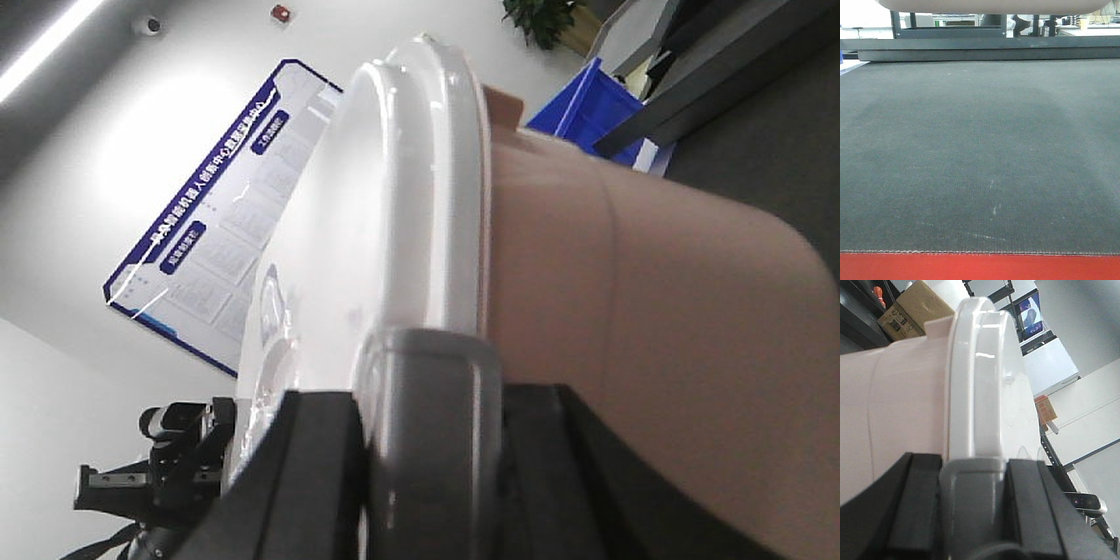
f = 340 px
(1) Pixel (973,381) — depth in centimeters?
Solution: 11
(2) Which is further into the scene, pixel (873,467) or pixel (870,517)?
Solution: pixel (873,467)
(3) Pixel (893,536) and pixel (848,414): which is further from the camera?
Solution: pixel (848,414)
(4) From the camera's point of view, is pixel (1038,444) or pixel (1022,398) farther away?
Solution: pixel (1038,444)
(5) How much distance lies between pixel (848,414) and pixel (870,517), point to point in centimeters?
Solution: 8
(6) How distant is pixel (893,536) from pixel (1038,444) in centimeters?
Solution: 15
